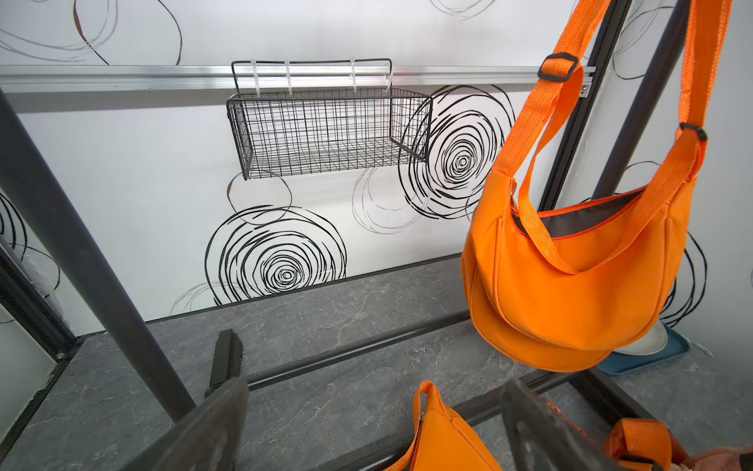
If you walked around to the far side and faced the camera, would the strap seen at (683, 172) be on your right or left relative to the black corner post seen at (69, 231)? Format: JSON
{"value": "left"}
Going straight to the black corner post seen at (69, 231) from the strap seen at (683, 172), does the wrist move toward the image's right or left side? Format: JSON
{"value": "left"}
